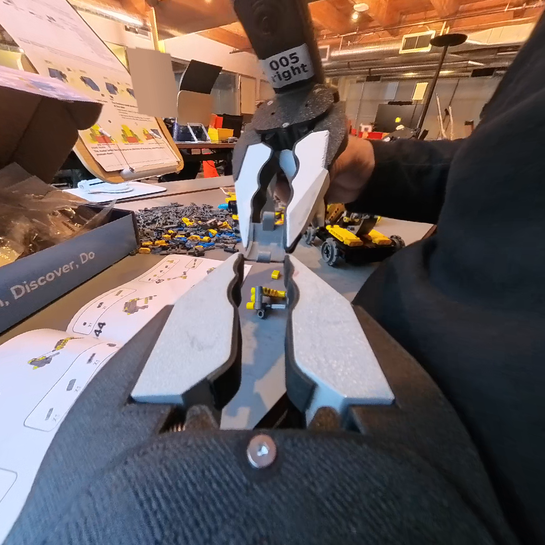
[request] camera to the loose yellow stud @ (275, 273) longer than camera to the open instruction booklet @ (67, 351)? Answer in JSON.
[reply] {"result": true}
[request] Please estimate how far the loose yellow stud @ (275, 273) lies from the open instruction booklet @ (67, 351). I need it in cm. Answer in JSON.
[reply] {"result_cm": 22.2}
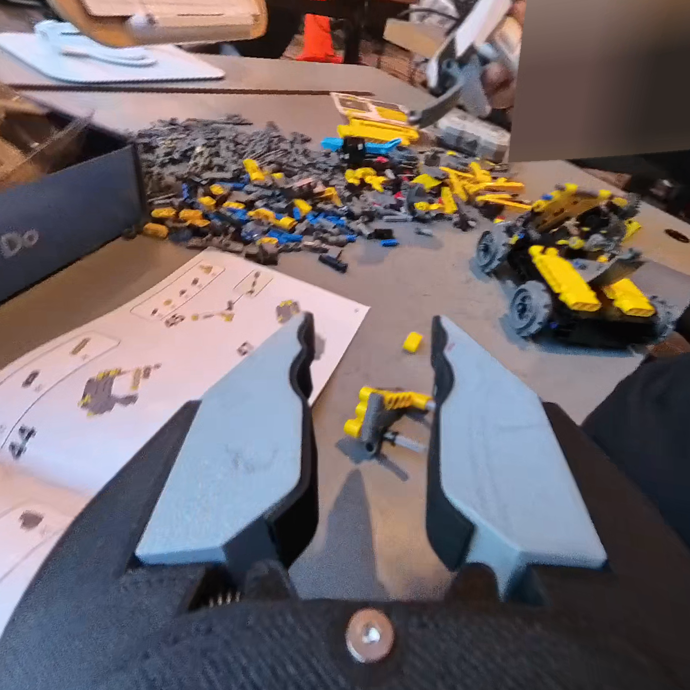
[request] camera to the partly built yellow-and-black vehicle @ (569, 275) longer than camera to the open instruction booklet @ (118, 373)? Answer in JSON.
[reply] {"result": true}
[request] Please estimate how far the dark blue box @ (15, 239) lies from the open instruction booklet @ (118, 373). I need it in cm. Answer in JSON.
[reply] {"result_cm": 9.7}
